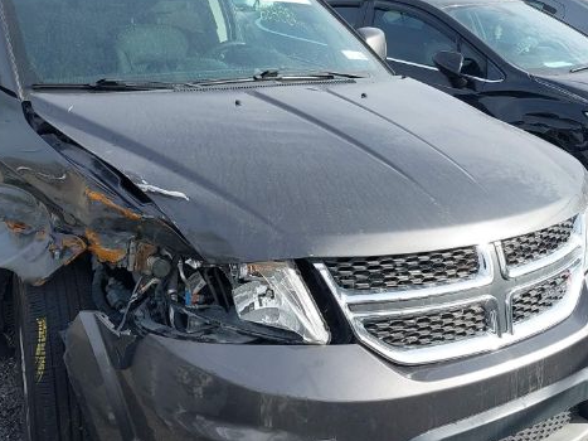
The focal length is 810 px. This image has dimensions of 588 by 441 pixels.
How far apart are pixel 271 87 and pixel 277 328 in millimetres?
1321

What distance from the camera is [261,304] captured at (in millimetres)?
2051

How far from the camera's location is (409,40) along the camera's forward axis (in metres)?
6.30

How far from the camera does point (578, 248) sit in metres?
2.60

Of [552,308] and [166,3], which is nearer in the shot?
[552,308]

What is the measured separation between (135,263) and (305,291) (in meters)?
0.49

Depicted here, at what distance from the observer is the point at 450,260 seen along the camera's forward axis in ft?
7.17

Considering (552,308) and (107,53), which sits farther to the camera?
(107,53)

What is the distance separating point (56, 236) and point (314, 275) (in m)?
0.87

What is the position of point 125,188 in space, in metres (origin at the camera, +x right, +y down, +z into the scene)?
(-0.47, -0.09, 2.26)

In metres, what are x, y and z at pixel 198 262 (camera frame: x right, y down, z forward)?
(-0.25, 0.11, 2.09)

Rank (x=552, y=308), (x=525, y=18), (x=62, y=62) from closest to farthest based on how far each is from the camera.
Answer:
1. (x=552, y=308)
2. (x=62, y=62)
3. (x=525, y=18)

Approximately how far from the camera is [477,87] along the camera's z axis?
5.80 m

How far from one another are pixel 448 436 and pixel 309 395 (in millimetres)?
408

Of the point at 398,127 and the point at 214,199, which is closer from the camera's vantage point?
the point at 214,199

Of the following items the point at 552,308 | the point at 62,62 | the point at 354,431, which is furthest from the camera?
the point at 62,62

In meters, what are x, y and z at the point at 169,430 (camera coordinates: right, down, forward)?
(-0.31, 0.52, 2.02)

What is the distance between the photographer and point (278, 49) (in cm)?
346

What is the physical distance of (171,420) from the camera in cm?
201

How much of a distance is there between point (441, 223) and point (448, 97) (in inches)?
55.3

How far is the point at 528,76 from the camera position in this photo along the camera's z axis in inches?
221

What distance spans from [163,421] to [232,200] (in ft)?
1.92

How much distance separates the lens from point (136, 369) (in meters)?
2.06
